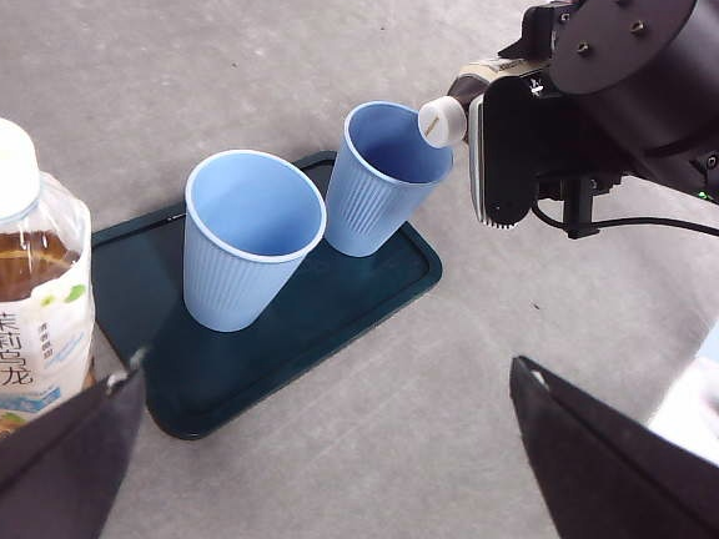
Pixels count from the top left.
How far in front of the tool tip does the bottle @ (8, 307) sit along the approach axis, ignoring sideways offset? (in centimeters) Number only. 7.0
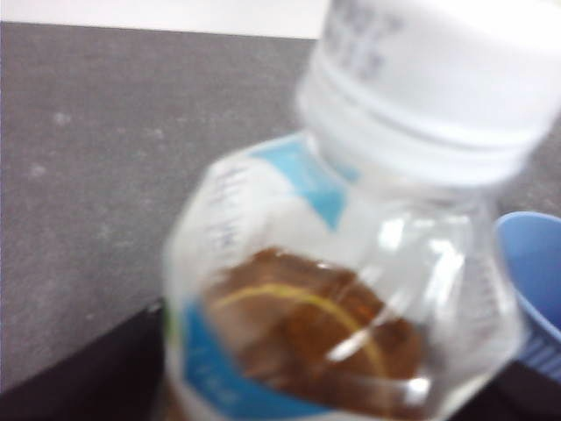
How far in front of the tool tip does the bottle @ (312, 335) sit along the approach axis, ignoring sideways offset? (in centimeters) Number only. 1.1
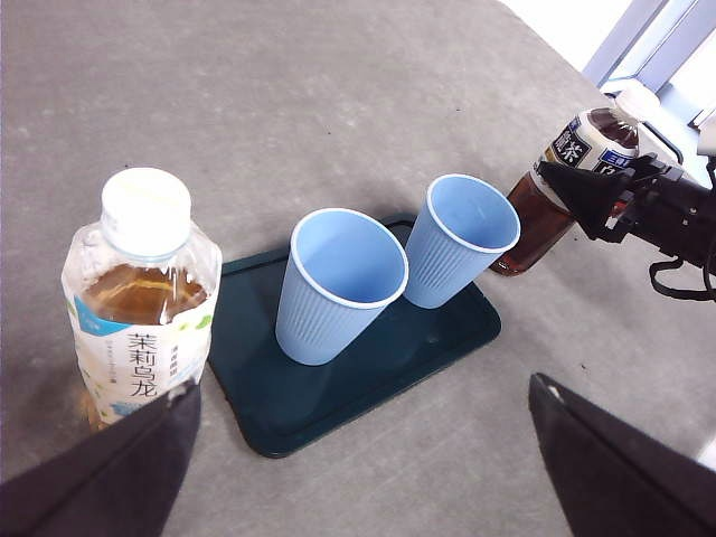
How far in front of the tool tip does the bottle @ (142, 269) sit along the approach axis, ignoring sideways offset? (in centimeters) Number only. 8.1
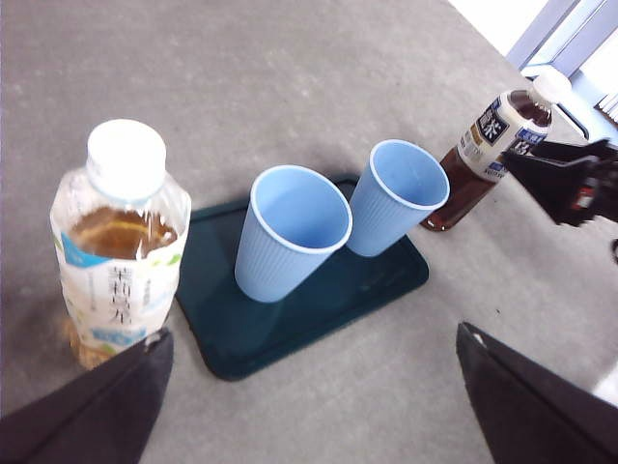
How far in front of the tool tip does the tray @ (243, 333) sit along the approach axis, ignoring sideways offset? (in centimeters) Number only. 21.8
